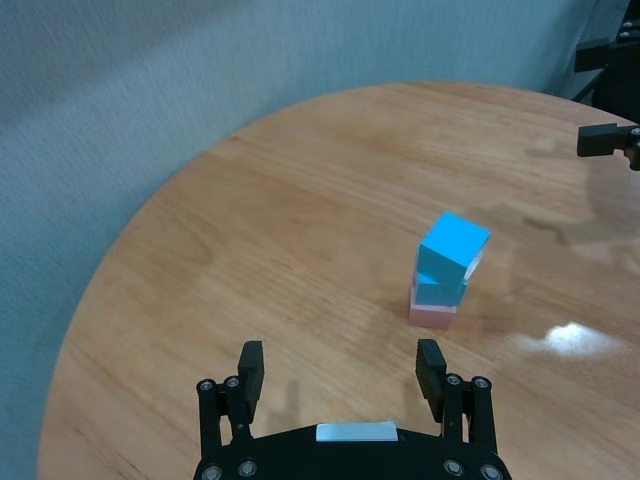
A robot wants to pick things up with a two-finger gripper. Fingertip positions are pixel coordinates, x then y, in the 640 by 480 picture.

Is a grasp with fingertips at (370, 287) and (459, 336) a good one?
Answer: No

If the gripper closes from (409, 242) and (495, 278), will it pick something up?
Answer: Yes

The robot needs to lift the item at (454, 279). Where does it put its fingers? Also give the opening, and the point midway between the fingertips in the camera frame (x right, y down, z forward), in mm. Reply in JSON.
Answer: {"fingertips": [[406, 252], [484, 290]], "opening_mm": 53, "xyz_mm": [82, 17, 250]}

